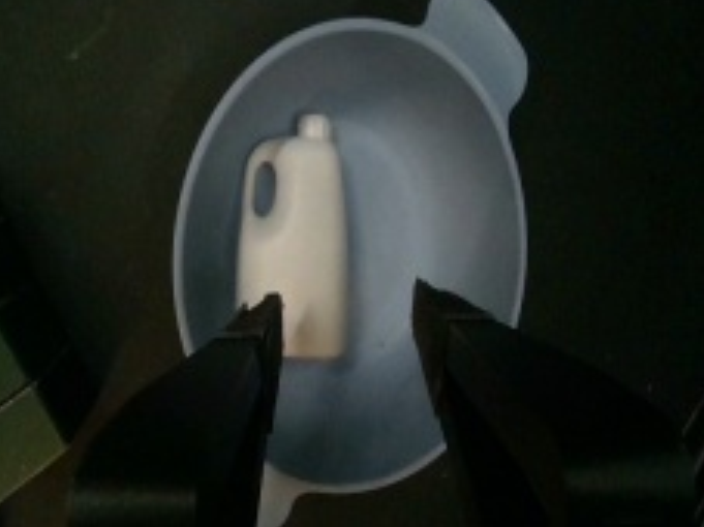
Input: how wide the white toy jug is?
Output: Roughly 40 millimetres.
Input: How distant is the pale blue bowl at [358, 199] from the white toy jug at [299, 230]?
Output: Roughly 36 millimetres.
Input: How much distance separates the camera from the pale blue bowl?
Output: Roughly 206 millimetres.
